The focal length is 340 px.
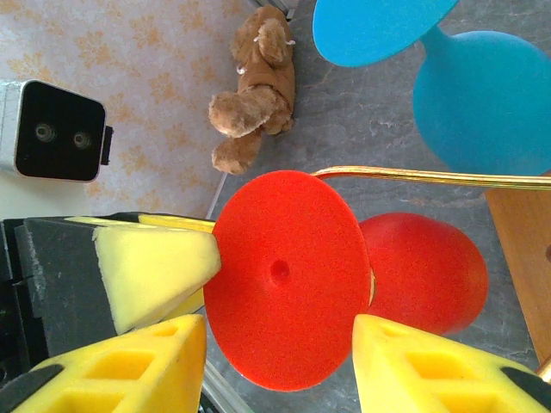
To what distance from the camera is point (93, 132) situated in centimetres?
17.2

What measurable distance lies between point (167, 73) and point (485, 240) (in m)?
0.573

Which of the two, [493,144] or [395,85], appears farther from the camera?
[395,85]

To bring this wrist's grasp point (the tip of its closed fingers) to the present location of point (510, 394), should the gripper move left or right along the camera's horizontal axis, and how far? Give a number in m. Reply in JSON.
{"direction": "right", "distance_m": 0.038}

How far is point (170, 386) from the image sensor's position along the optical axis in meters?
0.066

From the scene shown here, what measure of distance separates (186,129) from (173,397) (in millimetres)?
660

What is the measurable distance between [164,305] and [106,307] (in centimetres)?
1.8

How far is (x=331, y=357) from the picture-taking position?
0.331ft

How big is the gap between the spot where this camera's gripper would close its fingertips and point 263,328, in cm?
2.3

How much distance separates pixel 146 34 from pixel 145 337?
622 mm

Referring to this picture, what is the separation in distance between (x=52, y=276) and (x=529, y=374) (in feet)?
0.449

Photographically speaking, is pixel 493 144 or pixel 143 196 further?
pixel 143 196

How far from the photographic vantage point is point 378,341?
7.4 cm

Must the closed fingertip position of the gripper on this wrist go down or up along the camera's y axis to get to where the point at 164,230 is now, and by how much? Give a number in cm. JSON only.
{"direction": "up", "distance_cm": 2.6}

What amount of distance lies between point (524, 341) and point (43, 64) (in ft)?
2.300

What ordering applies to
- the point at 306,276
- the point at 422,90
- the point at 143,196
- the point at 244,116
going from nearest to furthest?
1. the point at 306,276
2. the point at 422,90
3. the point at 244,116
4. the point at 143,196

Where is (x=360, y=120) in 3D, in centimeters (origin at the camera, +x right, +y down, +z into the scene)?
(12.5, -12.8, 51.8)

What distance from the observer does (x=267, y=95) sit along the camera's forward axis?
52.5 centimetres

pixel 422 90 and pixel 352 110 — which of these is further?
pixel 352 110

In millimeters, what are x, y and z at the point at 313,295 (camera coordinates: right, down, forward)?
(11, 29, 106)

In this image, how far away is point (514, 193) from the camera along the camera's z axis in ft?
1.156

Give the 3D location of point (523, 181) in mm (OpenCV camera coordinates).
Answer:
(74, -7, 101)

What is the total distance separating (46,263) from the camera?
11.8 cm

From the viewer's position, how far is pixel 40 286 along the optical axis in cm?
12.1

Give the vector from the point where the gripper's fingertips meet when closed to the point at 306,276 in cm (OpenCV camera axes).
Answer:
(0.8, -1.2, 1.6)

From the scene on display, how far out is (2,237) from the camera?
0.425ft

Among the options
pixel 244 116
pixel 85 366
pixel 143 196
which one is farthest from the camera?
pixel 143 196
